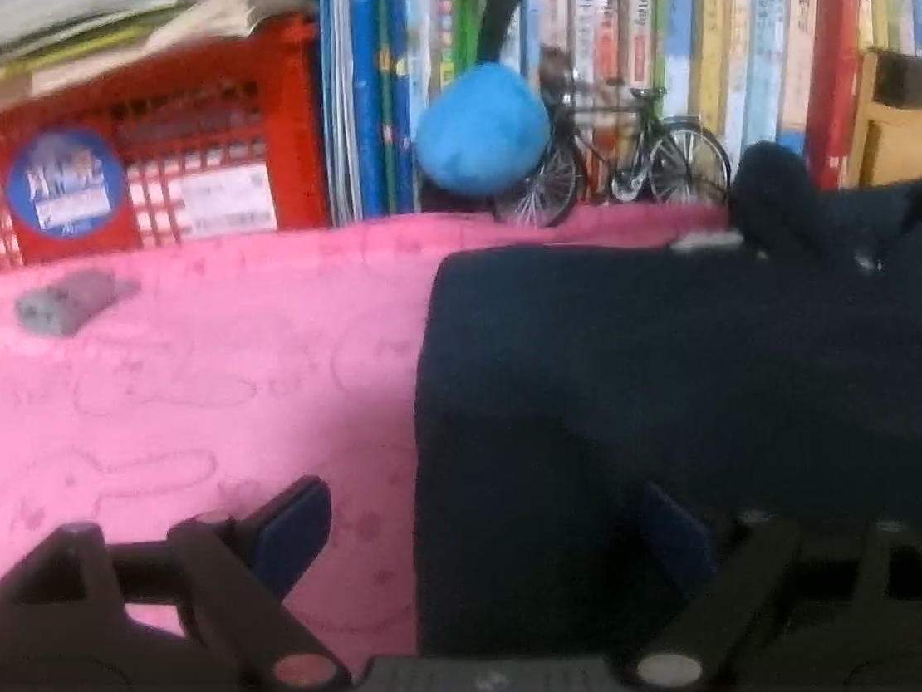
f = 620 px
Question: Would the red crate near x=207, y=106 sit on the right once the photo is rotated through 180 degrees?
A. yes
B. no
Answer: A

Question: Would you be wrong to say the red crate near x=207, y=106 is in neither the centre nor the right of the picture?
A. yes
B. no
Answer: B

